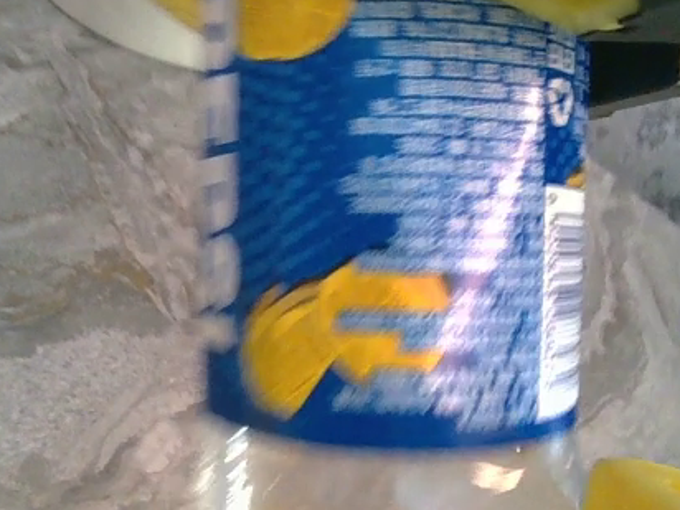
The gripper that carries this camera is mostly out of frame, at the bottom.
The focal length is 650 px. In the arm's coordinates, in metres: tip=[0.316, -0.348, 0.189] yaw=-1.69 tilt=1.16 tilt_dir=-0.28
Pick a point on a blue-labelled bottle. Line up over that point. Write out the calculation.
Blue-labelled bottle: pixel (395, 236)
Spot straight below the gripper: (263, 497)
Offset right in the image ≈ 0.003 m
Offset up in the image ≈ 0.020 m
Image right, in the arm's axes = (cos(yaw), sin(yaw)) = (cos(-1.69), sin(-1.69)) = (-0.119, -0.993)
Image up, in the arm's axes = (-sin(yaw), cos(yaw)) = (0.993, -0.119)
Move = offset right × image right + offset up × image up = 0.003 × (-0.119, -0.993) + 0.020 × (0.993, -0.119) = (0.020, -0.005) m
Target = tip + move = (0.316, -0.348) + (0.020, -0.005) = (0.336, -0.353) m
Distance to move = √(0.020² + (-0.005)²) = 0.021 m
Lined up before moving (within 0.02 m)? 0.021 ≥ 0.02, so no
